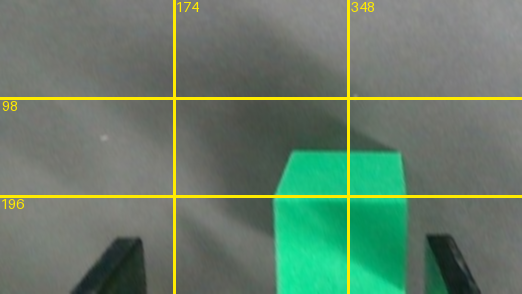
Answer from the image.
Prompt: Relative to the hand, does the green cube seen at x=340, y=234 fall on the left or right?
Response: I'd say right.

